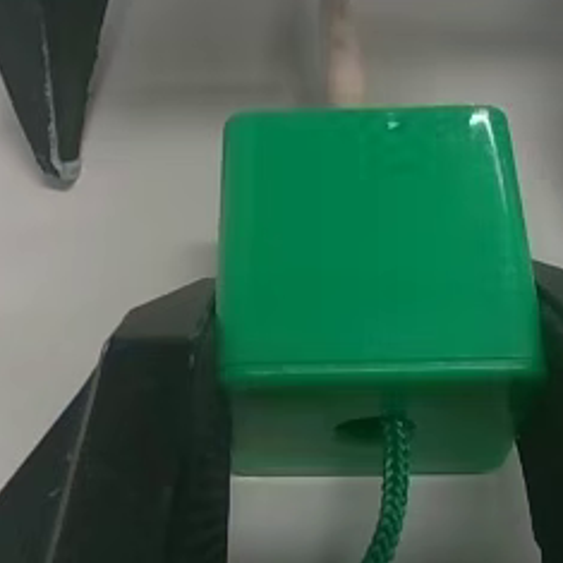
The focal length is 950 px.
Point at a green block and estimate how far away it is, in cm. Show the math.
Position in the image: (374, 264)
Endpoints: (220, 295), (534, 287)
Size in pixels = sqrt((534 - 220)^2 + (295 - 287)^2) = 314 px
Real size ≈ 2.7 cm
Depth = focal length * real size / size in pixels = 950 * 2.7 / 314 = 8.2 cm
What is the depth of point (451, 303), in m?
0.08
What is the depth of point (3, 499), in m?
0.07
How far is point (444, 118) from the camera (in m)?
0.09
